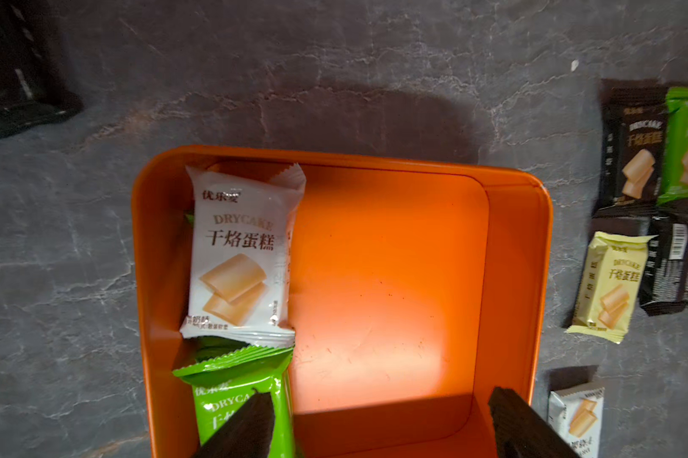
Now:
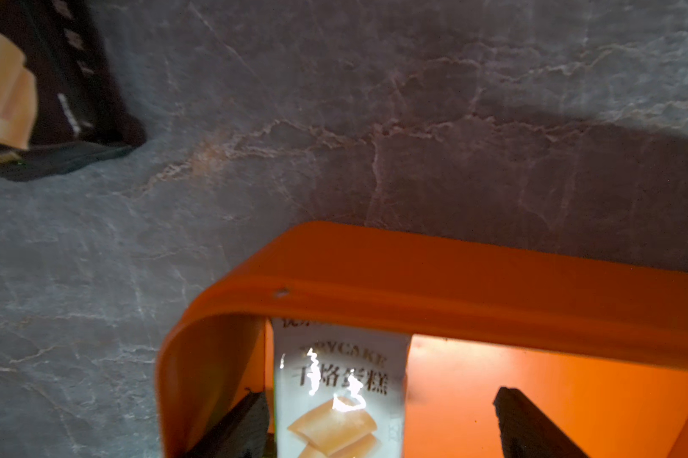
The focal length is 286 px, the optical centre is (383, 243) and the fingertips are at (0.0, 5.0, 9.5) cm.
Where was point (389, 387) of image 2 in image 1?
[274, 244]
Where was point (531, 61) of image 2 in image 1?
[346, 56]
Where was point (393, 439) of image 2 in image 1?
[277, 284]
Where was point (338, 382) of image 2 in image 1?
[240, 243]
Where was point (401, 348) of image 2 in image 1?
[284, 214]
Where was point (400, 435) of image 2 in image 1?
[282, 283]
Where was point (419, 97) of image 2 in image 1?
[284, 76]
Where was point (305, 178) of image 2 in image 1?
[213, 131]
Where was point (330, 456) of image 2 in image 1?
[230, 303]
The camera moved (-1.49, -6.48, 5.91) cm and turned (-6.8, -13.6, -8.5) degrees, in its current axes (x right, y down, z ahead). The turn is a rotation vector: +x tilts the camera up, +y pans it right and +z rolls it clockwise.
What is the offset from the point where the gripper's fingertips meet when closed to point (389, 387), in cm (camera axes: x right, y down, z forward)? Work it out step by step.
In image 1: (274, 244)
Lens distortion: small
Corrected for the turn = (274, 244) rotated by (6.8, 13.6, 8.5) degrees = (349, 200)
Parallax in y = 200 − 387 = -187 px
Pixels from centre = 200 − 243 = -43 px
Depth = (focal length × move down − pixels from centre × move ahead) / parallax = (286 × (-6.48) − (-43) × 5.91) / (-187) = (-1853.28 − (-254.13)) / (-187) = -1599.15 / (-187) = 8.6 cm
Right of the camera ≈ 0.2 cm
Down from the camera ≈ 4.0 cm
From the fingertips = (right, down, depth) − fingertips = (0.2, 4.0, 8.6) − (0.0, 5.0, 9.5) = (0.2, -1.0, -0.9) cm
Between the fingers? maybe
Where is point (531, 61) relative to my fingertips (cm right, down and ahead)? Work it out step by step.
In image 1: (346, 56)
Lens distortion: small
Corrected for the turn = (346, 56) rotated by (6.8, 13.6, 8.5) degrees = (448, 2)
Parallax in x = 448 − 531 = -83 px
Pixels from centre = 448 − 383 = 65 px
Depth = (focal length × move right − pixels from centre × move ahead) / parallax = (286 × (-1.49) − 65 × 5.91) / (-83) = (-426.14 − 384.15) / (-83) = -810.29 / (-83) = 9.8 cm
Right of the camera ≈ 5.1 cm
Down from the camera ≈ -5.8 cm
From the fingertips = (right, down, depth) − fingertips = (5.1, -5.8, 9.8) − (0.0, 5.0, 9.5) = (5.1, -10.8, 0.3) cm
Between the fingers? no
